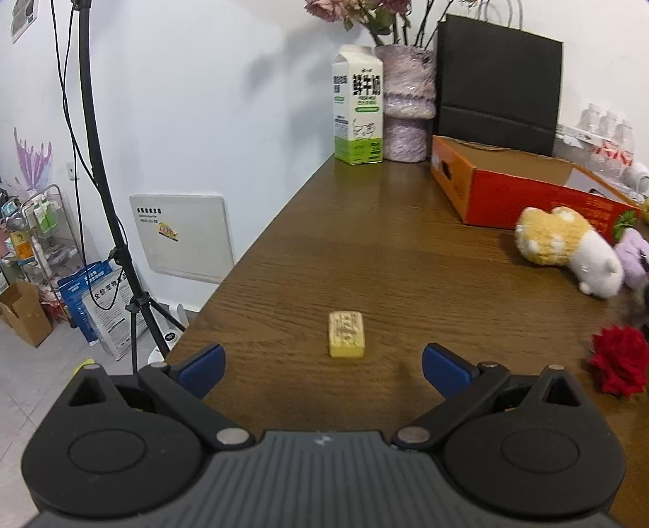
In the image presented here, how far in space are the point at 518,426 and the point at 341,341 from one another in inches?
5.39

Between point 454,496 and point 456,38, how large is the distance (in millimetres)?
646

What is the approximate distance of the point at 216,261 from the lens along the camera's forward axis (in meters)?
1.001

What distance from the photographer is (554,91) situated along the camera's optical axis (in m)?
0.408

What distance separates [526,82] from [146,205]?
115.5cm

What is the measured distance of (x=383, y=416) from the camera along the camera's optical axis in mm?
153

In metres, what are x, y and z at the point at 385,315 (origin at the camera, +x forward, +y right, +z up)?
(0.222, 0.045, -0.037)

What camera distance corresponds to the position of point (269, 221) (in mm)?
879

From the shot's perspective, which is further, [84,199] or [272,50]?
[84,199]

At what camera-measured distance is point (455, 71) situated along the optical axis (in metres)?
0.464

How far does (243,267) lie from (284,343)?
0.336 feet

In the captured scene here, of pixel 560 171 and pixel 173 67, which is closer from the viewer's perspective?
pixel 560 171

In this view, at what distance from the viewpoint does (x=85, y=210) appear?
1.072 meters

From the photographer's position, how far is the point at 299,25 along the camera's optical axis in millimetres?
567

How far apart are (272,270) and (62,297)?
125.1 centimetres

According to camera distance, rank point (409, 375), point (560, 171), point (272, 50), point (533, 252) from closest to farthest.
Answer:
point (409, 375), point (533, 252), point (560, 171), point (272, 50)

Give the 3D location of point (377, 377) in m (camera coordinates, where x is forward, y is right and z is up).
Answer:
(0.176, 0.032, -0.068)

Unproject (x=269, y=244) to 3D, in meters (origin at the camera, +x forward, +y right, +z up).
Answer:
(0.312, -0.056, 0.020)

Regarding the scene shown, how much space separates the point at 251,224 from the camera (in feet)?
2.956

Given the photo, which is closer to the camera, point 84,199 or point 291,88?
point 291,88

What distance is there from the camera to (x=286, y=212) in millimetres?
377

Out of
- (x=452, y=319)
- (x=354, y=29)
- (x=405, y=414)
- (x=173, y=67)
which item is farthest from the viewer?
(x=173, y=67)

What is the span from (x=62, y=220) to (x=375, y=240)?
1.542m
